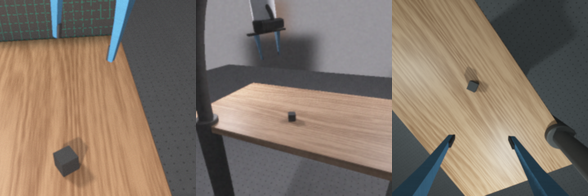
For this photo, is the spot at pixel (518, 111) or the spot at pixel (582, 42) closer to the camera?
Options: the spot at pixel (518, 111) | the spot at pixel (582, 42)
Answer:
the spot at pixel (518, 111)
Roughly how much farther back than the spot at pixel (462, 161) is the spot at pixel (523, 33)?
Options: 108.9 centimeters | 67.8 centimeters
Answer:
67.8 centimeters
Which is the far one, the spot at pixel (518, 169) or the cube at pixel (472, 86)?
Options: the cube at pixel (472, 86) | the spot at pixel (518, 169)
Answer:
the spot at pixel (518, 169)
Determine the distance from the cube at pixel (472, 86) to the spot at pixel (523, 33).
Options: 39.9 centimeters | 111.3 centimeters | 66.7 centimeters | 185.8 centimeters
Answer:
111.3 centimeters
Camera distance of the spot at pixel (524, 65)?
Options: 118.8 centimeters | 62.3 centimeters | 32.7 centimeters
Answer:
118.8 centimeters
